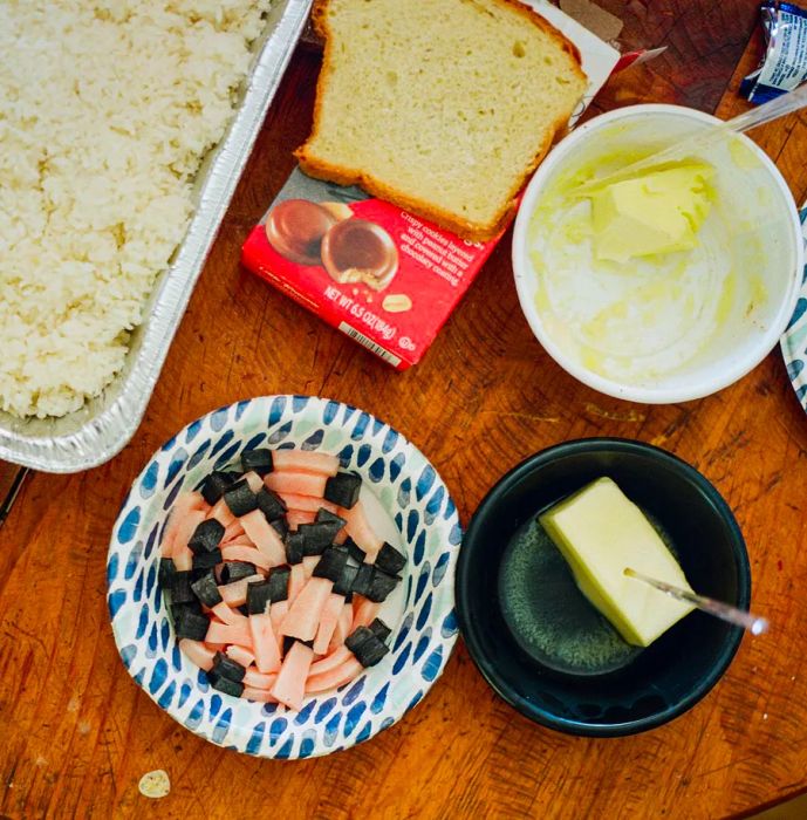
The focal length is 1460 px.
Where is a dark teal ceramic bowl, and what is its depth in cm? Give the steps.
Location: (645, 668)
Edge pixels: (570, 733), (641, 443)
Apparent span = sqrt((641 - 570)^2 + (733 - 443)^2) = 299 px
Physical span: about 14.0 cm
Distance = focal length * physical span / apparent span = 1460 * 14.0 / 299 = 68.4 cm
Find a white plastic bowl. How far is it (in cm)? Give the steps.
Location: (740, 243)
Edge pixels: (668, 402), (679, 107)
Apparent span = sqrt((679 - 668)^2 + (402 - 107)^2) = 295 px
Physical span: about 14.3 cm
Distance = focal length * physical span / apparent span = 1460 * 14.3 / 295 = 70.8 cm
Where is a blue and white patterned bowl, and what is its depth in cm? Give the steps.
Location: (419, 582)
Edge pixels: (205, 737), (370, 417)
Apparent span = sqrt((370 - 205)^2 + (737 - 417)^2) = 360 px
Physical span: about 16.7 cm
Distance = focal length * physical span / apparent span = 1460 * 16.7 / 360 = 67.7 cm
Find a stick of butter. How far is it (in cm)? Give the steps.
Location: (608, 555)
Edge pixels: (574, 494), (664, 630)
Apparent span = sqrt((664 - 574)^2 + (630 - 494)^2) = 163 px
Physical span: about 7.6 cm
Distance = focal length * physical span / apparent span = 1460 * 7.6 / 163 = 68.1 cm
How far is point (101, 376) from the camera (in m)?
0.660
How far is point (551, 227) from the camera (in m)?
0.724
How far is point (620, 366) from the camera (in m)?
0.723
